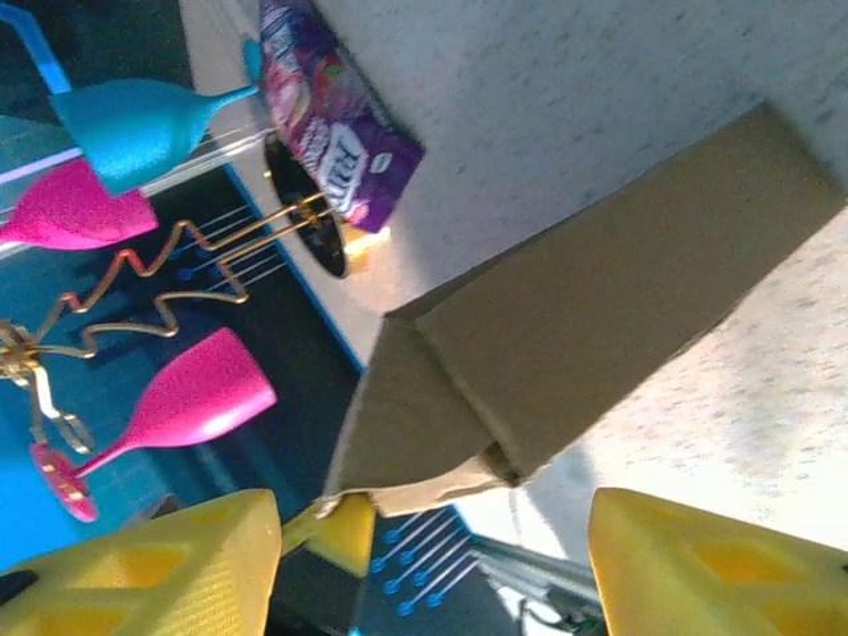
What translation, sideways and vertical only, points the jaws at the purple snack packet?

left 69 mm; up 44 mm

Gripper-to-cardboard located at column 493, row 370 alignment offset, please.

right 12 mm; up 16 mm

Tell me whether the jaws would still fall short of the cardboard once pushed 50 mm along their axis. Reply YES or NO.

NO

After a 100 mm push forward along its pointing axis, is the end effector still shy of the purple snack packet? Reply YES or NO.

YES

